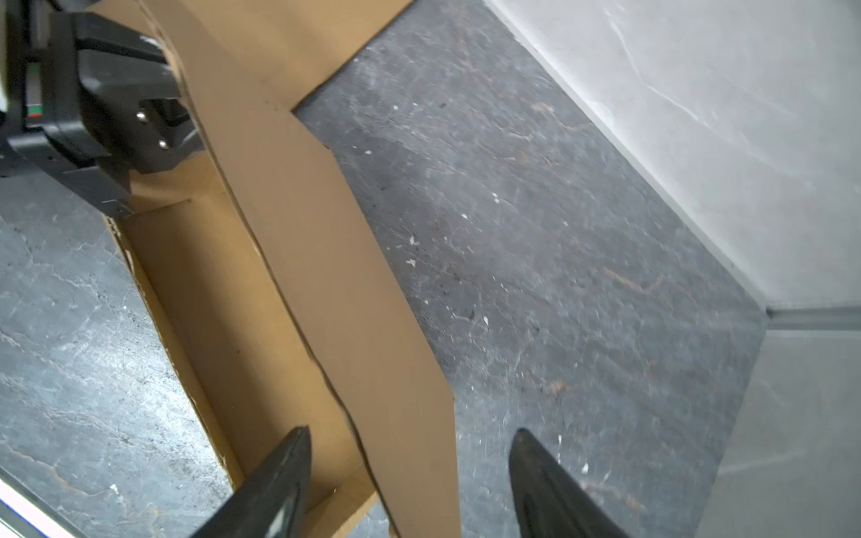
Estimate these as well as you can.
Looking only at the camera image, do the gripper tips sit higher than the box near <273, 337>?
No.

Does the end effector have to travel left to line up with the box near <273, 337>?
Yes.

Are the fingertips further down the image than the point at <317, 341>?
Yes.

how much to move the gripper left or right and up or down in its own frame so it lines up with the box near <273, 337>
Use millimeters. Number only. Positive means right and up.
[-130, -99]

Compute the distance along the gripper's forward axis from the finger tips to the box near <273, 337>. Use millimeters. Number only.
173

